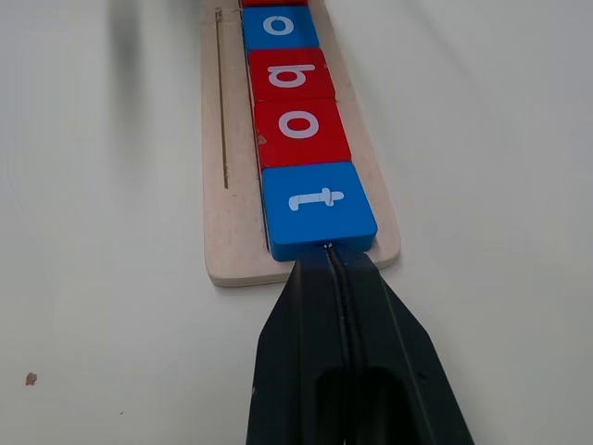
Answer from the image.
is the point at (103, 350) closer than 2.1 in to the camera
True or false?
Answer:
false
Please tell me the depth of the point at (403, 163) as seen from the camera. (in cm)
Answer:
Roughly 14.5 cm.
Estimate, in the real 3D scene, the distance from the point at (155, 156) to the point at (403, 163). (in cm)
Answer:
Around 9.7 cm.
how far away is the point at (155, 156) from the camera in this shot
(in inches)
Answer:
The camera is 5.6 in from the point at (155, 156).
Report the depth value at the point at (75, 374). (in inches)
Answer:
4.1 in.
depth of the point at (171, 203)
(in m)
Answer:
The camera is 0.131 m from the point at (171, 203).
